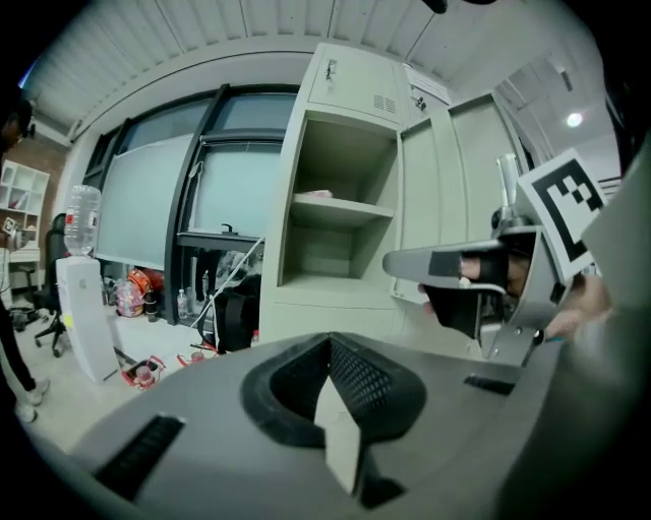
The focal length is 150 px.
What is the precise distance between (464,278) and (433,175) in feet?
0.908

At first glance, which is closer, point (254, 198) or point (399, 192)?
point (399, 192)

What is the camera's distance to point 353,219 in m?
0.483

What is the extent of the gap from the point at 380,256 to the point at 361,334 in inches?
8.66

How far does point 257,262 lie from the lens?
107.3 cm

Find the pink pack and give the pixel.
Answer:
(317,194)

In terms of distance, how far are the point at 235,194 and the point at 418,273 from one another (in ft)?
4.023

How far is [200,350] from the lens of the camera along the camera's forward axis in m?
0.677

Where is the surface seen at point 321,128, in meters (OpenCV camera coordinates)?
(-0.013, -0.359, 0.346)

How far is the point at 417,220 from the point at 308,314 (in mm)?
296

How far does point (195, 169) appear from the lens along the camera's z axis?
857 millimetres

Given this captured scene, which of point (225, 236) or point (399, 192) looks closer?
point (399, 192)

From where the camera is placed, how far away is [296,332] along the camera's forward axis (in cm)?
29.1

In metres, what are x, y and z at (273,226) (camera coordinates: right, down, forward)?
(-0.102, -0.061, 0.281)

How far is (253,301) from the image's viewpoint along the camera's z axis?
0.786 meters

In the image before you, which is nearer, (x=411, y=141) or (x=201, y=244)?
(x=411, y=141)

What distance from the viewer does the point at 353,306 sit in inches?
12.05

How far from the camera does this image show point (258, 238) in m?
0.968
